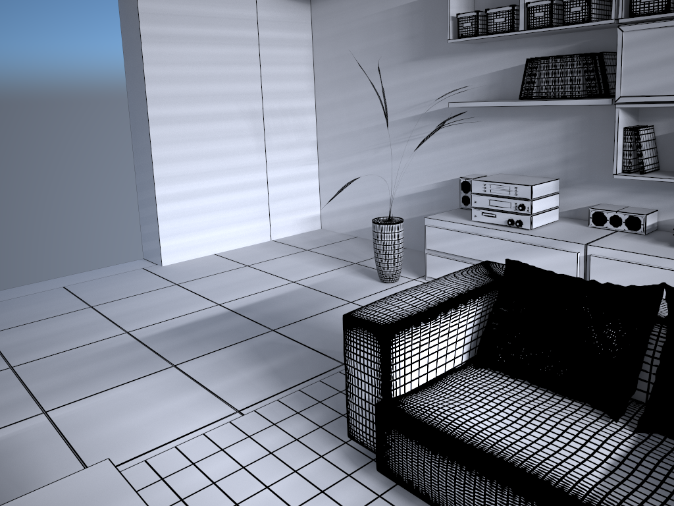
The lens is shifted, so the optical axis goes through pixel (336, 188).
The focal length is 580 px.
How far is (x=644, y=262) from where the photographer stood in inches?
115

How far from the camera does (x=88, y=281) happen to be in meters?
4.37

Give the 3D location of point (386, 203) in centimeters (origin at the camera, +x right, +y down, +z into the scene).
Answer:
(43, 13, 502)

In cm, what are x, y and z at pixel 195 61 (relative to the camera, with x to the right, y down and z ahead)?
(-114, -103, 470)

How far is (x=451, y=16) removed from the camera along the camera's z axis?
3.94m

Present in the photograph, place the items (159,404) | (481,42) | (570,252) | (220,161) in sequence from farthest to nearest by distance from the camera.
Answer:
1. (220,161)
2. (481,42)
3. (570,252)
4. (159,404)

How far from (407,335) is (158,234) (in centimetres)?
317

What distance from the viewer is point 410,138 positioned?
472 centimetres

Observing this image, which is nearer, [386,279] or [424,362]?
[424,362]

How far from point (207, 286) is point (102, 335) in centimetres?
92

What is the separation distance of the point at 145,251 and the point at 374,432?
134 inches

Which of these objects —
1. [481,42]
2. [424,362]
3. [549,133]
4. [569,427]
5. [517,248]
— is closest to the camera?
[569,427]

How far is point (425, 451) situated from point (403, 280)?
237cm

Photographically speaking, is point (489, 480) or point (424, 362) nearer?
point (489, 480)

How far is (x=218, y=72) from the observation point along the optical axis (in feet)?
15.9

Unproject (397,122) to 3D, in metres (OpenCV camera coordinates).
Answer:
(0.50, -0.55, 4.80)

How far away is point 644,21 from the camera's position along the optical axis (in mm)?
3100

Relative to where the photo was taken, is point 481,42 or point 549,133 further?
point 481,42

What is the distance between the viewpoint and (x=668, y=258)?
9.29 ft

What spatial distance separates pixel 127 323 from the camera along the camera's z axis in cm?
350

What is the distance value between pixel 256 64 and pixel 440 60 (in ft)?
5.39

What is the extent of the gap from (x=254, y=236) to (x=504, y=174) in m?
2.36

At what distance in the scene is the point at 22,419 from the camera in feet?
8.10
